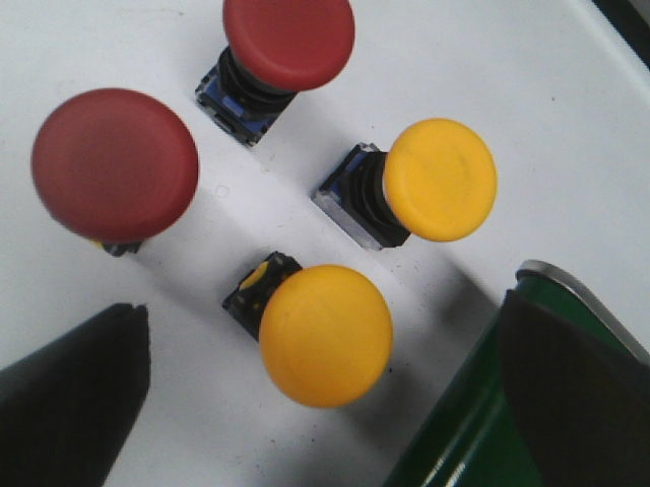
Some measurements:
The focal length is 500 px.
estimated depth of pixel 107,21 = 19.6 cm
pixel 129,153 depth (from camera) = 12.6 cm
which farther pixel 491,222 vs pixel 21,66 = pixel 491,222
pixel 421,381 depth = 22.8 cm
pixel 480,413 camera distance = 15.9 cm
distance from camera to pixel 406,434 = 22.4 cm
pixel 421,381 to pixel 107,21 straight line = 20.0 cm
